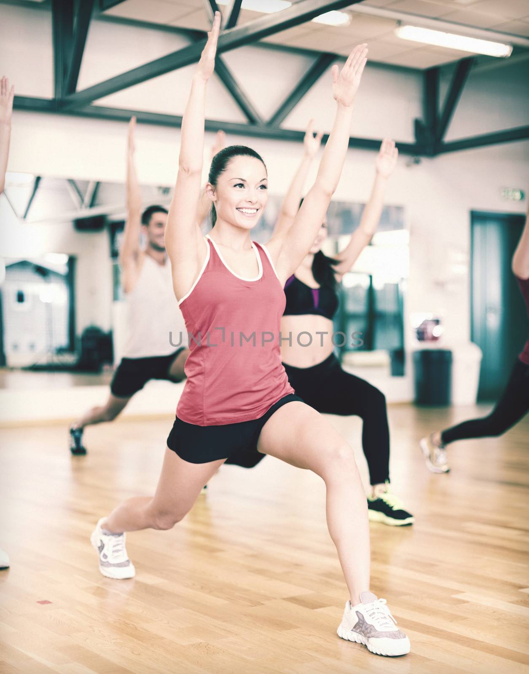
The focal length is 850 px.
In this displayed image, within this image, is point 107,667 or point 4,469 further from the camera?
point 4,469

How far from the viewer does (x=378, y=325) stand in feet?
31.4

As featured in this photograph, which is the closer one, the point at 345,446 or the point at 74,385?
the point at 345,446

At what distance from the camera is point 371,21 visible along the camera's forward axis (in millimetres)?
7641

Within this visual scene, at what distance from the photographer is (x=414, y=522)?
388cm

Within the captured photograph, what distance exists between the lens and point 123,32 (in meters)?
7.91

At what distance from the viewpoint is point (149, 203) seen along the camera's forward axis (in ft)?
27.1

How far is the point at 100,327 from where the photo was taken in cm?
807

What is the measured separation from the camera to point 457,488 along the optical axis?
470cm

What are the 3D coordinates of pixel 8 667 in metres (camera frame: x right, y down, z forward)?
(-0.64, 0.83, 2.13)

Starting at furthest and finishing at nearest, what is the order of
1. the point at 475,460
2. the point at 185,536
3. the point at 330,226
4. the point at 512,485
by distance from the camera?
the point at 330,226 > the point at 475,460 > the point at 512,485 > the point at 185,536

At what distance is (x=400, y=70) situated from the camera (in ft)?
31.7

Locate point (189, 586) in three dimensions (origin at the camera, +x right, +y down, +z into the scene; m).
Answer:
(-0.26, 0.85, 2.90)

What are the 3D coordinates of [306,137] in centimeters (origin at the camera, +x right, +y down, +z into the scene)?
(17, -82, 349)

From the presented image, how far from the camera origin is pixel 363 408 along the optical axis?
12.5 feet

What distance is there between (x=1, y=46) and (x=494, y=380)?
697 cm

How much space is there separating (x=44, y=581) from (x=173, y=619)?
0.64 meters

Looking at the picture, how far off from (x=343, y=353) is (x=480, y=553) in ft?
20.3

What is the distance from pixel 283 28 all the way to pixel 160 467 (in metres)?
3.04

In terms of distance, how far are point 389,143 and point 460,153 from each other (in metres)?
7.29

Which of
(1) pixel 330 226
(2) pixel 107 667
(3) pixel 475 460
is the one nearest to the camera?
(2) pixel 107 667

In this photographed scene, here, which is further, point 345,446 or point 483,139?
point 483,139

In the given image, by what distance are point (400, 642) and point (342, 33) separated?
6859 millimetres
